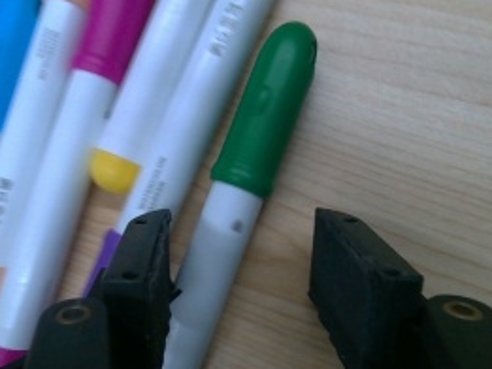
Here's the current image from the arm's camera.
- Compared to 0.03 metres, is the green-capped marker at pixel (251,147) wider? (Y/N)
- N
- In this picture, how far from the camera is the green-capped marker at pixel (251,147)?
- 10.6 centimetres
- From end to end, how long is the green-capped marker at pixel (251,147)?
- 4.6 centimetres
